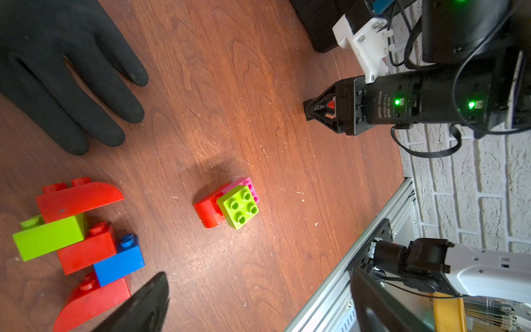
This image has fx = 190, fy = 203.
Input: What's the distance from the claw tips to the black glove? [centimeters] Roughly is fine.
Output: Right now, the black glove is 22cm from the gripper tips.
Input: What's the approach-axis offset to the lime brick @ (236, 204) from the fingertips? [centimeters] Roughly is fine.
Output: Along where the gripper points, the separation between its tips and the lime brick @ (236, 204) is 9cm.
Input: Checking alignment with the lime brick @ (236, 204): does the arm go left or right?
Output: For alignment with the lime brick @ (236, 204), the direction of travel is left.
